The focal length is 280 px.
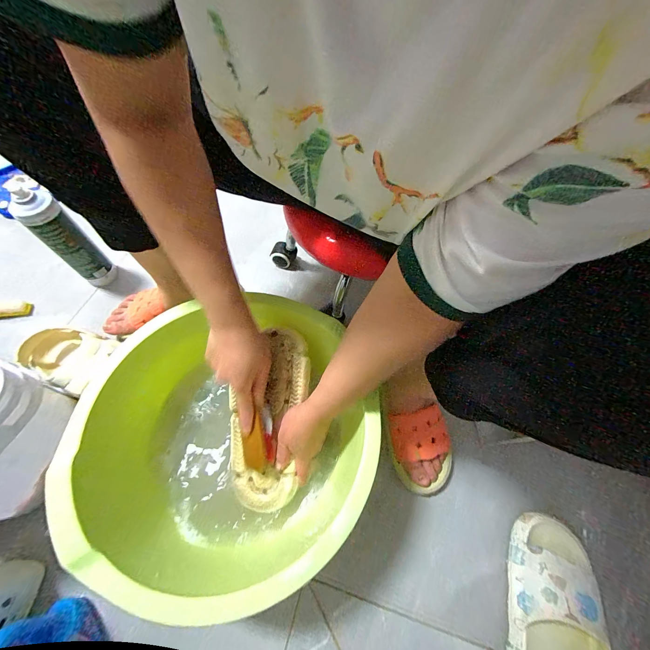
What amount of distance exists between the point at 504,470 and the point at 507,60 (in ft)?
1.84

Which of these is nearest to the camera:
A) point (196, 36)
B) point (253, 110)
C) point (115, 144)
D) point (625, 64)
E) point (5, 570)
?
point (625, 64)

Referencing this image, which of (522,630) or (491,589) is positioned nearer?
(522,630)

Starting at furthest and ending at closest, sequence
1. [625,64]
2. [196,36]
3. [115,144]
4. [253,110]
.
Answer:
[115,144]
[253,110]
[196,36]
[625,64]

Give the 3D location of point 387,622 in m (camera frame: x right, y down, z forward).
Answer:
(0.090, 0.428, 0.410)

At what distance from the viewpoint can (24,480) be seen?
0.40 meters

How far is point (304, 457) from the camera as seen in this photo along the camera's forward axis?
16.38 inches

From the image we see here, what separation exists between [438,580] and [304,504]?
0.771 feet

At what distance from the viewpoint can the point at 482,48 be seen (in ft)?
0.36

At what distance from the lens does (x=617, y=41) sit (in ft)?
0.28

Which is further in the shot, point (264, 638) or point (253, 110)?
point (264, 638)

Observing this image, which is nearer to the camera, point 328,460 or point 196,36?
point 196,36

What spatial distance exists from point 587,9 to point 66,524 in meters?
0.51

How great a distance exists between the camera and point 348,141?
6.58 inches

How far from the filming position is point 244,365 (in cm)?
36.7

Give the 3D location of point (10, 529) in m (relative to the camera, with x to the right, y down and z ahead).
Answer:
(-0.469, 0.306, 0.425)

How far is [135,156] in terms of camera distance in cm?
25.3

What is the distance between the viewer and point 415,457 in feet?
1.54

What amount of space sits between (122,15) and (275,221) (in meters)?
0.57

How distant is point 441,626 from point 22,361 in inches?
30.44

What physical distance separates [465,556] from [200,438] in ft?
1.49

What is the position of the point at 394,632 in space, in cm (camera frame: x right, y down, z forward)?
(9.9, 43.7, 40.5)

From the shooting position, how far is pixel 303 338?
0.45m
